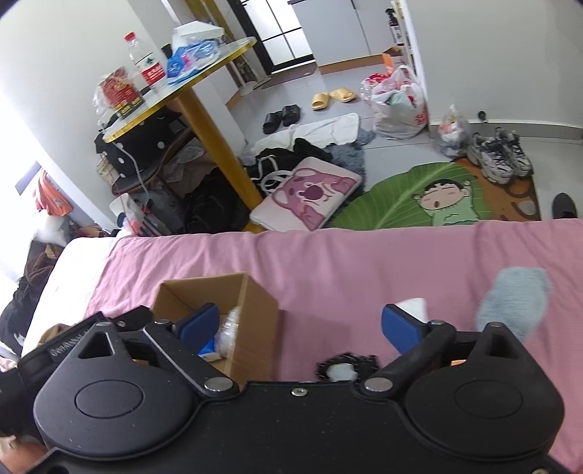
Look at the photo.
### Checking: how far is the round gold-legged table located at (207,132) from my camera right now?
83.0 cm

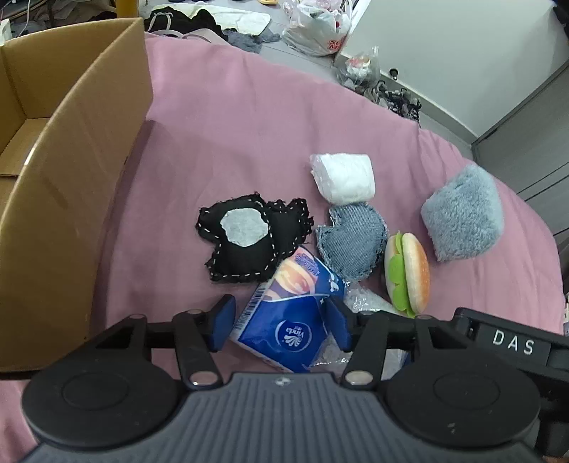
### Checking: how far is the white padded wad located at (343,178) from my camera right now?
18.1 cm

